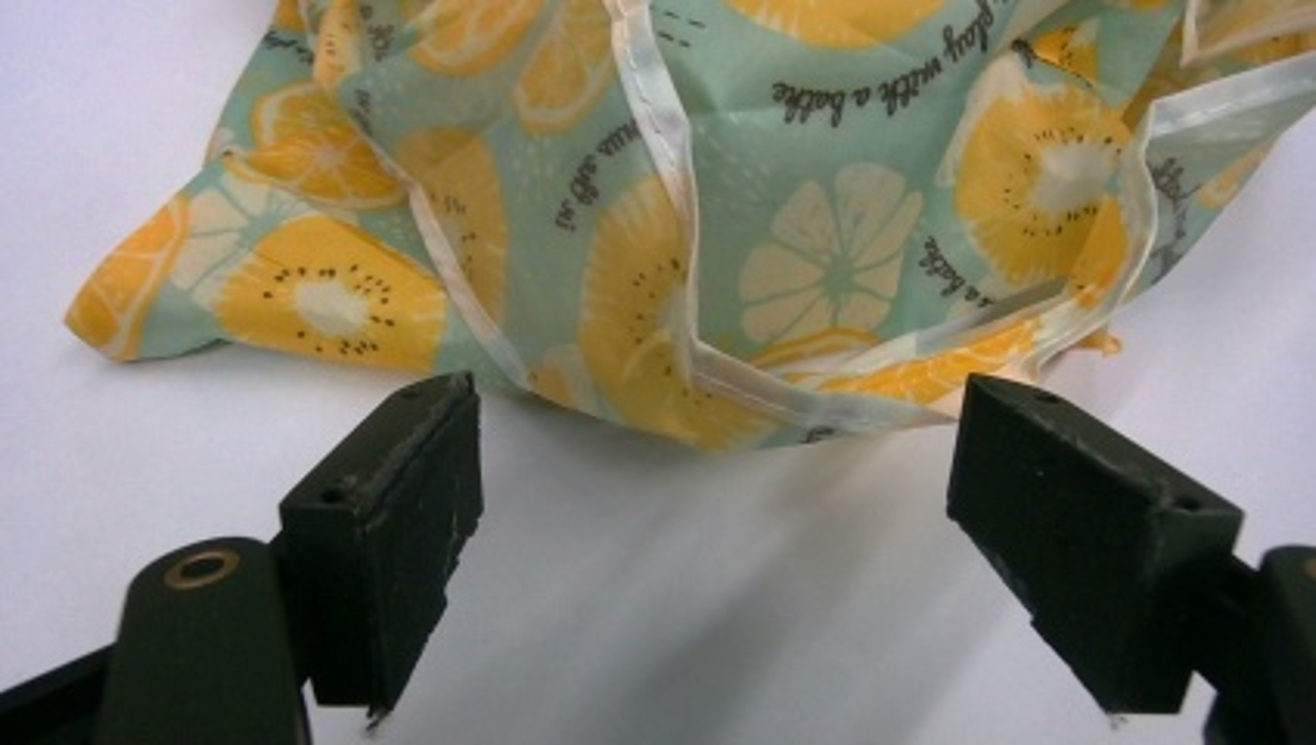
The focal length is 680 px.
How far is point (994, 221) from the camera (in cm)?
14.7
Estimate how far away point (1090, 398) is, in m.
0.15
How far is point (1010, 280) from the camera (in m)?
0.15
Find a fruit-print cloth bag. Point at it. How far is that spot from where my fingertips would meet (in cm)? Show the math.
Where the fingertips would meet: pixel (715, 417), depth ≈ 11.4 cm
Fruit-print cloth bag: pixel (727, 215), depth ≈ 11.4 cm
Forward = object depth − fingertip depth = 11.4 − 11.4 = 0.0 cm
Right of the fingertips ≈ 0.2 cm
Down from the fingertips ≈ -3.4 cm
Total distance = √(forward² + right² + down²) = √(0.0² + 0.2² + (-3.4)²) = 3.4 cm
